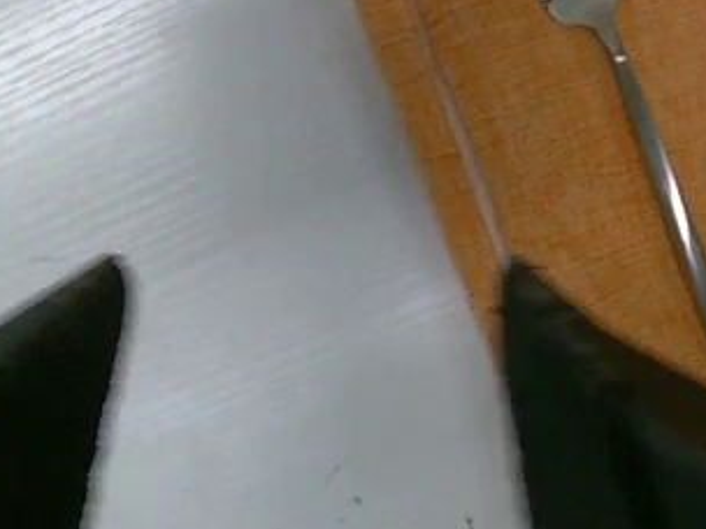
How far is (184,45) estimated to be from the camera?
287 millimetres

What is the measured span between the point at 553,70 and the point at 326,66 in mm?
74

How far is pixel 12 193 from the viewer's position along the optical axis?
298 mm

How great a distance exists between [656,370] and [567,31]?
211 mm

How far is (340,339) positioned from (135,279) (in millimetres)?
74

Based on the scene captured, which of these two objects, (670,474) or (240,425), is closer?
(670,474)

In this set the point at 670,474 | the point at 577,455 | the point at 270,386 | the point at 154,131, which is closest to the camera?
the point at 670,474

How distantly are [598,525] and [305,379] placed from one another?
0.240 m

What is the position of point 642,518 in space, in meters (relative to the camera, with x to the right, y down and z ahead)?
(0.025, 0.021, 0.080)

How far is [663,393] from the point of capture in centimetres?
9.1

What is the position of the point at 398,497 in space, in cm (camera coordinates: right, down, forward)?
(1.7, 8.6, 35.0)

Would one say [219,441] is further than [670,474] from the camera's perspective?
Yes

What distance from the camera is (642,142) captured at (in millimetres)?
300

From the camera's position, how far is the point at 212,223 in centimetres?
30.8

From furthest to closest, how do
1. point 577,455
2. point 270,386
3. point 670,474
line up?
point 270,386, point 577,455, point 670,474

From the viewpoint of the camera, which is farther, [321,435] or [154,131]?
[321,435]

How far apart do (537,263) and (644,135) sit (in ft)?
0.180

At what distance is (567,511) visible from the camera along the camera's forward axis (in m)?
0.108

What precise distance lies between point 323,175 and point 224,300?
5.6cm

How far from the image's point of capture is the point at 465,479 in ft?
1.150

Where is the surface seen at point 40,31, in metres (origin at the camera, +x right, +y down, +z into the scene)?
(-0.099, -0.074, 0.281)

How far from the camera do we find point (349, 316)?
12.76 inches

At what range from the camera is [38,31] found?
0.281 metres
